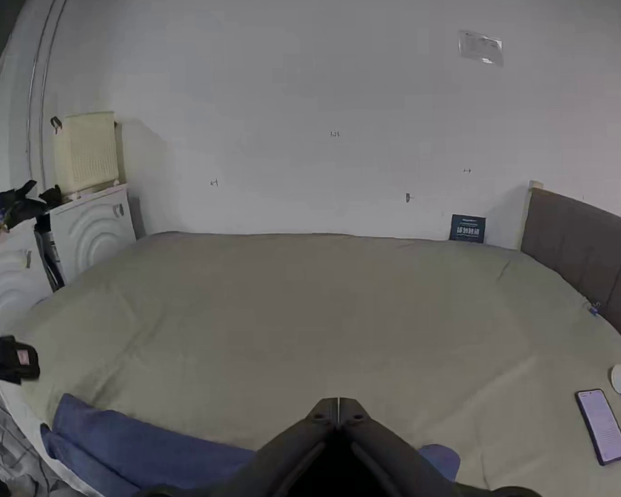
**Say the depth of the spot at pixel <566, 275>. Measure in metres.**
0.572 metres

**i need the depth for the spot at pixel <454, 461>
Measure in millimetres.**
198 millimetres

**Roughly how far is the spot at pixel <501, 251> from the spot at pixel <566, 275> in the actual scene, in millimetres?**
348 millimetres

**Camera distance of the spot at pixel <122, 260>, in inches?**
40.2 inches

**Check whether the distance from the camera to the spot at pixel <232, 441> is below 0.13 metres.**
no

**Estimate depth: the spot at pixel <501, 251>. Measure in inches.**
35.9 inches

